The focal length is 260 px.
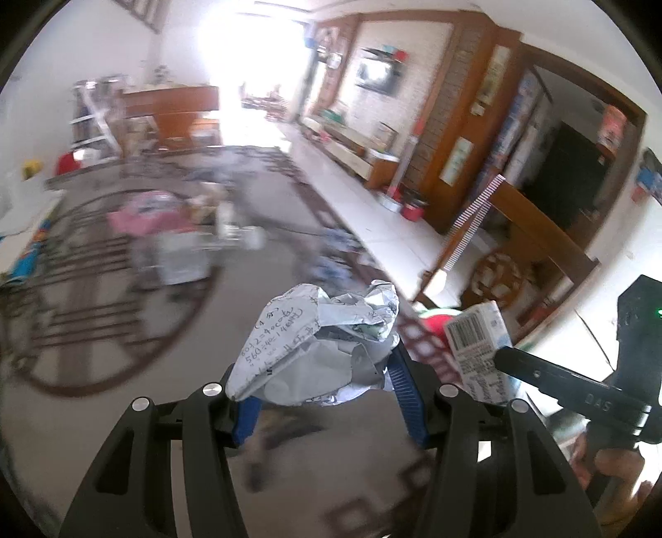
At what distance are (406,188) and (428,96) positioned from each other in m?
1.03

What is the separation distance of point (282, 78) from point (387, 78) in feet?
8.56

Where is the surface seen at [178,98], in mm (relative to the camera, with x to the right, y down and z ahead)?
(-447, -532, 505)

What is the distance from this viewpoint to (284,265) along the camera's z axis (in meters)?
0.35

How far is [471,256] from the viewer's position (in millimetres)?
2199

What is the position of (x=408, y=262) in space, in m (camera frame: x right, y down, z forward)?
(0.570, -0.119, 1.799)

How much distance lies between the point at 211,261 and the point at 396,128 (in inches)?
114.18

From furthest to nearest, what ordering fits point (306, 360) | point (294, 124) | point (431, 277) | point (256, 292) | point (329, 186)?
point (294, 124) → point (329, 186) → point (431, 277) → point (256, 292) → point (306, 360)

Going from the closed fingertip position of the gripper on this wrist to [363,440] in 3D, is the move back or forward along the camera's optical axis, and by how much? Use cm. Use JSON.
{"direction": "forward", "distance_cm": 8.1}

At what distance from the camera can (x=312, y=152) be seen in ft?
10.08

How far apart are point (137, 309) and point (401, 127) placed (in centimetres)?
297.9

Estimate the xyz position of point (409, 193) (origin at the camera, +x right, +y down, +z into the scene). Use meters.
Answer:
(0.763, -0.829, 2.284)

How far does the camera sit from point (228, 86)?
54.5 cm

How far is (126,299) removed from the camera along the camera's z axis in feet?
0.79

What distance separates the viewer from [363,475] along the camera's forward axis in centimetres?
18.4

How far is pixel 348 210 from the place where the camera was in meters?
2.13

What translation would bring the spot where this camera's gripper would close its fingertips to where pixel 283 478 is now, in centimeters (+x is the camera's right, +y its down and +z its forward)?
(-4.1, 13.8, 3.8)

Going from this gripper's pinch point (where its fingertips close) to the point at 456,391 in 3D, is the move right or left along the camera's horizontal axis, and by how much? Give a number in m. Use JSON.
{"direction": "right", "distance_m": 0.042}

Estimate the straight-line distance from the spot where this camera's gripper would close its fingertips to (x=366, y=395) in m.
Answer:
0.15

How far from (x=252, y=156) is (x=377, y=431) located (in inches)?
27.35

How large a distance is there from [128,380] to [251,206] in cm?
35.7

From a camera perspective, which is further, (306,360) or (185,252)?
(185,252)

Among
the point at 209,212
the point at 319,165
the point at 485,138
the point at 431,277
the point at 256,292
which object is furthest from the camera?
the point at 319,165

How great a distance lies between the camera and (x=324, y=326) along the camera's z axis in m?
0.09

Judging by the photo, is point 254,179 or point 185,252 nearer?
point 185,252

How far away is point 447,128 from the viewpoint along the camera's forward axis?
184.9 cm

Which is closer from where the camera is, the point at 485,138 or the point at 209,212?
the point at 209,212
